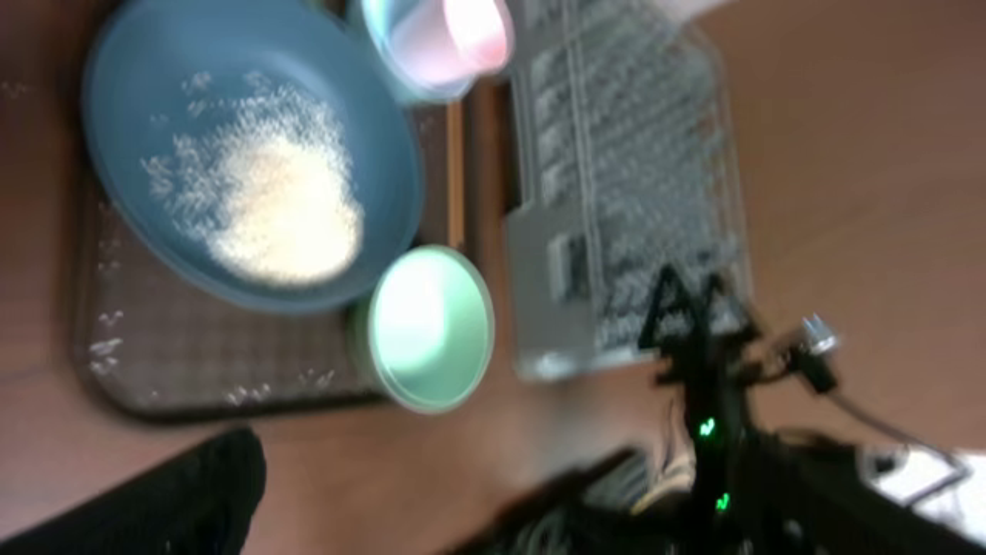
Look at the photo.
sideways + vertical offset from gripper axis to the dark blue bowl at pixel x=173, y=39
Measure in inches.
7 left, 3 up
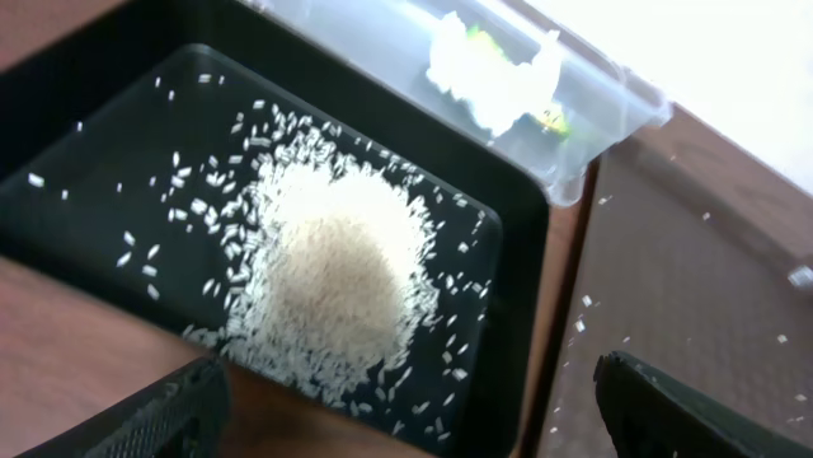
sideways + vertical offset from gripper axis to the black tray at pixel x=60, y=87
Measure in inches.
7 left, 2 up
